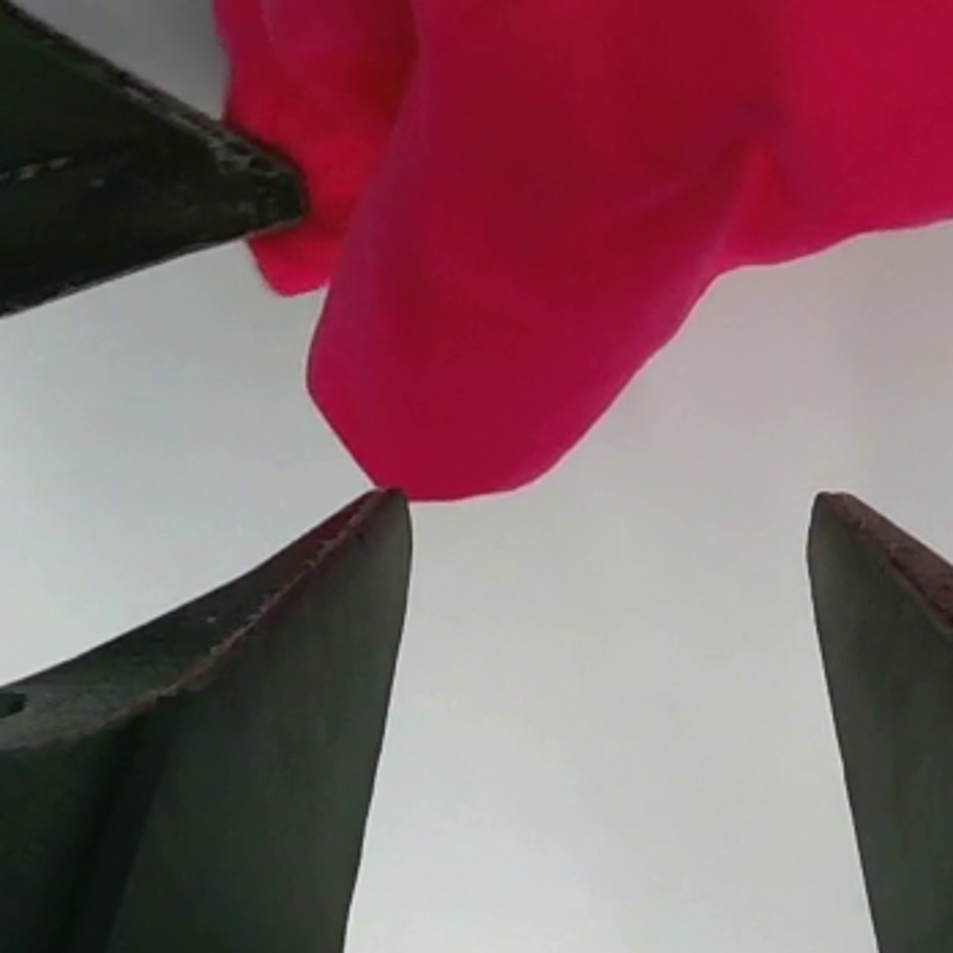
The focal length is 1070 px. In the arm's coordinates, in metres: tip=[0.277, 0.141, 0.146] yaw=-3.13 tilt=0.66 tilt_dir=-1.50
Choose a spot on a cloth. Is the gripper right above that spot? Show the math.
Cloth: pixel (613, 17)
Going straight down, the gripper lands at: (620, 429)
Offset right in the image ≈ 0.000 m
Offset up in the image ≈ 0.068 m
Image right, in the arm's axes = (cos(yaw), sin(yaw)) = (cos(-3.13), sin(-3.13)) = (-1.000, -0.012)
Image up, in the arm's axes = (-sin(yaw), cos(yaw)) = (0.012, -1.000)
Move = offset right · image right + offset up · image up = 0.000 · (-1.000, -0.012) + 0.068 · (0.012, -1.000) = (0.001, -0.068) m
Target = tip + move = (0.277, 0.141) + (0.001, -0.068) = (0.278, 0.073) m
Length of the move = √(0.001² + (-0.068)²) = 0.068 m
Lined up (within 0.02 m)? 0.068 ≥ 0.02, so no
